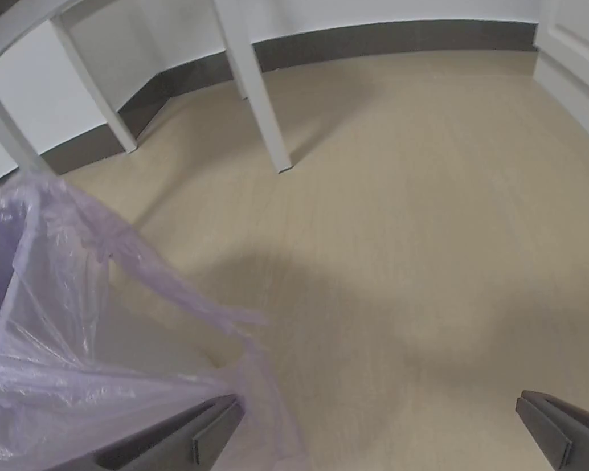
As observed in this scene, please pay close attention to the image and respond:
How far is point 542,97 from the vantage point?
0.469 metres

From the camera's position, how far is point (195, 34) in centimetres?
77.9

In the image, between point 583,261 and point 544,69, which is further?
point 544,69

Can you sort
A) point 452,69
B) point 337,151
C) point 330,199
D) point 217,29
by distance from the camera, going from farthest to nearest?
1. point 217,29
2. point 452,69
3. point 337,151
4. point 330,199

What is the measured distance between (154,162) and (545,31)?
92.1 cm

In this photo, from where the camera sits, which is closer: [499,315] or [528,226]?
[499,315]

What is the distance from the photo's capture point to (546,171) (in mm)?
344

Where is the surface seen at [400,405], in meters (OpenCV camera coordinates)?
(0.091, 0.158, 0.235)

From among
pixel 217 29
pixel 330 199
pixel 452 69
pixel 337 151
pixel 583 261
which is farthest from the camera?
pixel 217 29

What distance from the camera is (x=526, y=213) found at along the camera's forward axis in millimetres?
312

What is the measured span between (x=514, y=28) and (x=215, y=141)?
0.875 m

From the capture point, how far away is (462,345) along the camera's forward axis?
247mm

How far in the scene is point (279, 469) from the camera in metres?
0.233

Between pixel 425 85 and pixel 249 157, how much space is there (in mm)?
421

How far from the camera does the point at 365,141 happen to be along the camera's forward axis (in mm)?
496

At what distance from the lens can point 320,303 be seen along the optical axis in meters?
0.328

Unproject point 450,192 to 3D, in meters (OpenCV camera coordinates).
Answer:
(0.215, -0.064, 0.373)

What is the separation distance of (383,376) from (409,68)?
730mm

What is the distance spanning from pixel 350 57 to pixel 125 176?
66.9 centimetres

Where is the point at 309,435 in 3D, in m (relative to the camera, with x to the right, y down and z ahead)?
(0.005, 0.187, 0.245)

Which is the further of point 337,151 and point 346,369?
point 337,151

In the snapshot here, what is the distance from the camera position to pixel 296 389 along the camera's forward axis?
277mm

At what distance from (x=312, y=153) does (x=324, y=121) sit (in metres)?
0.109
